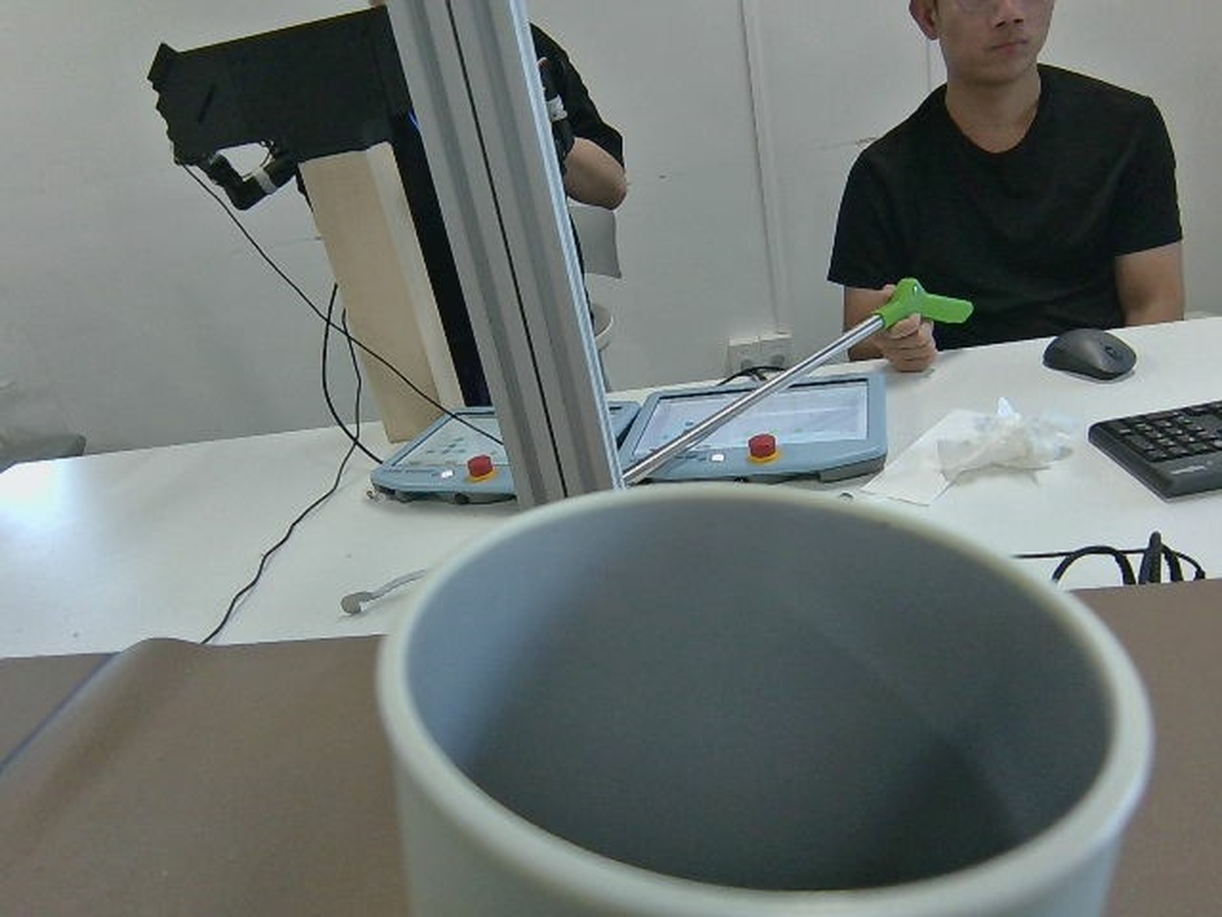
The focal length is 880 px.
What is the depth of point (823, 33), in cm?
211.7
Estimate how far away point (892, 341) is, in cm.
109.7
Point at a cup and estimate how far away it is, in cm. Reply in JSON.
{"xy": [673, 698], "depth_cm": 14.6}
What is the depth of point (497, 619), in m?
0.129
